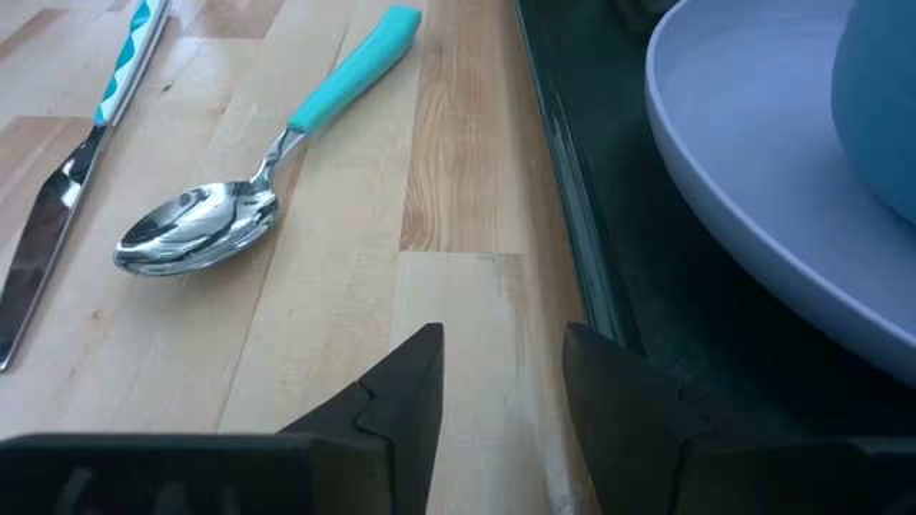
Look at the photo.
[request] Forward gap along the tool axis between gripper tips and the spoon?
[reply] 52 millimetres
[request] Forward gap along the tool axis between gripper tips and the shiny blue handle located at (379, 50)?
[reply] 155 millimetres
[request] Forward gap along the tool axis between gripper tips and the knife?
[reply] 69 millimetres
[request] Forward gap along the tool axis between gripper tips and the white-and-teal striped handle located at (148, 22)?
[reply] 175 millimetres
[request] In this wrist-cam shot, is the spoon right of the fingers? Write 1 for yes and 0 for no.
[reply] 0
[request] The white-and-teal striped handle located at (148, 22) sideways from the fingers: how far?
[reply] 174 millimetres to the left
[request] Looking down from my wrist, is the knife off to my left? Write 1 for yes and 0 for no.
[reply] 1
